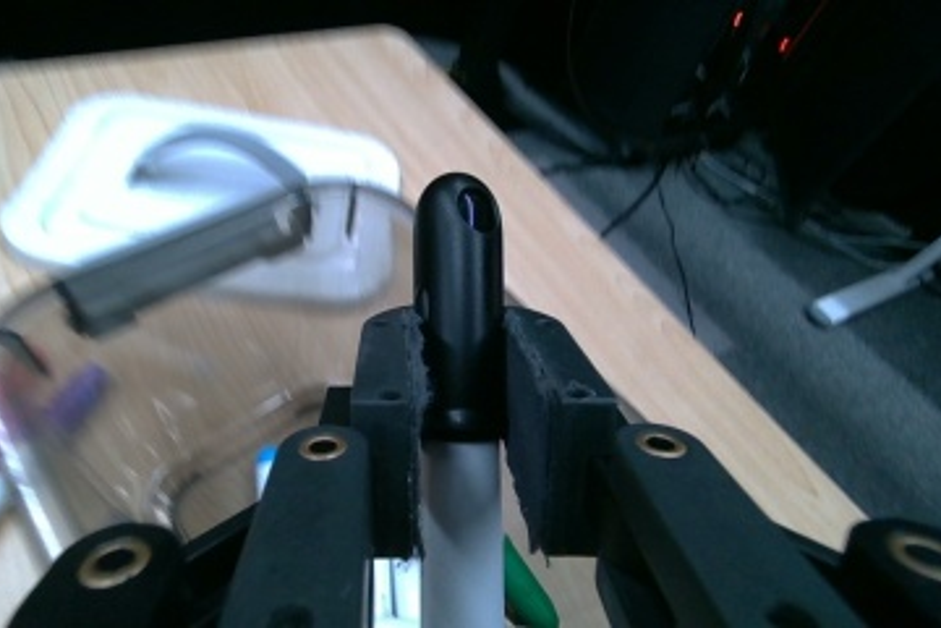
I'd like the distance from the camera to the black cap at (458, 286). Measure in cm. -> Approximately 10.8 centimeters.
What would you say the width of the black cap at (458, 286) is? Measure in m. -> Approximately 0.018 meters.
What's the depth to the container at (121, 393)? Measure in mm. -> 231 millimeters.
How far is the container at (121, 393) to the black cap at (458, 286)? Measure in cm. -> 18.0 centimeters or so.
